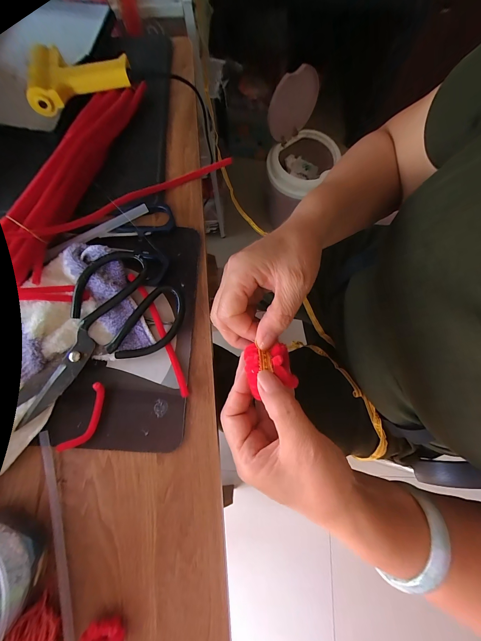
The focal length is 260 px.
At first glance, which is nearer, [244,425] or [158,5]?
[244,425]

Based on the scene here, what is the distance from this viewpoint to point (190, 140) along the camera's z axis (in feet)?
1.124

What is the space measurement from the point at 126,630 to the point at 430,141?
1.651 feet

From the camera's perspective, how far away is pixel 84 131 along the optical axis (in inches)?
11.82

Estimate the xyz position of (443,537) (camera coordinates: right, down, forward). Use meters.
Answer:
(0.145, 0.156, 0.186)

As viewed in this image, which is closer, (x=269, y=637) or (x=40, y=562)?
(x=40, y=562)

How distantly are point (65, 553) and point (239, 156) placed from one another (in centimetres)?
126.7

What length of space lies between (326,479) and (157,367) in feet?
0.611

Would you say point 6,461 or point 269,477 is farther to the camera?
point 6,461

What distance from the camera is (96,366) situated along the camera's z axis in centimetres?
27.3

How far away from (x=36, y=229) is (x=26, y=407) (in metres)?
0.177

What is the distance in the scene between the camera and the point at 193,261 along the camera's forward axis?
0.989 ft

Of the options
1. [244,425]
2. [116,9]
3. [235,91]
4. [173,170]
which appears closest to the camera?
[244,425]

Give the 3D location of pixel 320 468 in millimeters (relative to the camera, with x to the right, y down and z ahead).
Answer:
(51, 95, 166)

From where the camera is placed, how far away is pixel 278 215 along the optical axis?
42.58 inches

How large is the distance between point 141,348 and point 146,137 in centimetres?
26.9

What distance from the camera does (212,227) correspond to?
3.416 feet

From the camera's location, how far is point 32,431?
25.0cm

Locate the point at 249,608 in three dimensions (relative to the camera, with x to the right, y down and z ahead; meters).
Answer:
(0.034, 1.084, 0.978)

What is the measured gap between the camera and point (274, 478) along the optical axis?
6.81 inches

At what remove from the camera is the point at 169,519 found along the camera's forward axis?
0.812 feet

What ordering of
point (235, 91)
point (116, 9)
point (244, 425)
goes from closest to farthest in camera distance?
point (244, 425), point (116, 9), point (235, 91)

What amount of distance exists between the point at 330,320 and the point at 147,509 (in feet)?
1.182
